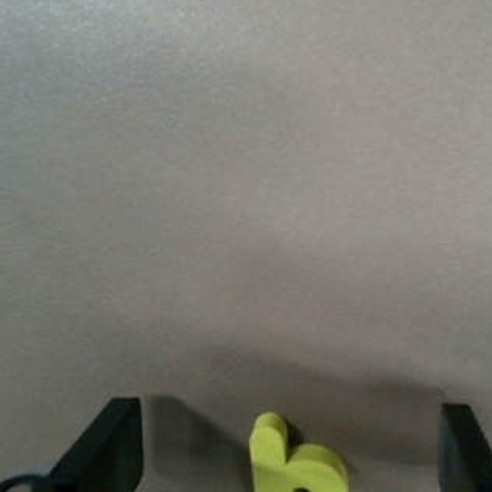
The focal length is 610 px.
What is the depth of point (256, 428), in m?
0.150
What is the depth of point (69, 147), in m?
0.152
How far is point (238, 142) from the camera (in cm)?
14.9
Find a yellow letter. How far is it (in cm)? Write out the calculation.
Position in the image: (312, 469)
Endpoints: (253, 485), (348, 478)
Span in pixels = √((348 - 253)² + (485 - 478)²) = 95 px
Actual span ≈ 2.4 cm
Distance from the camera = focal length · actual span / span in pixels = 610 · 2.4 / 95 = 15.4 cm
